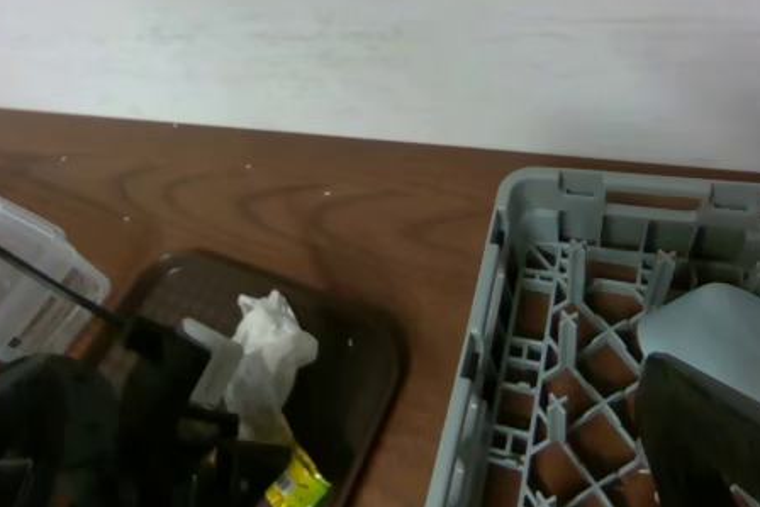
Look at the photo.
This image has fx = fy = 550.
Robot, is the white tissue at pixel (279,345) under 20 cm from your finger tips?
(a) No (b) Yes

(a)

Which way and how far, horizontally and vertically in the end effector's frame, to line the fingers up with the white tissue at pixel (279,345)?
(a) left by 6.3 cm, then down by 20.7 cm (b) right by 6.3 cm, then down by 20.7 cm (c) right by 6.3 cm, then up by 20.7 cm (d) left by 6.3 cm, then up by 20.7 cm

(a)

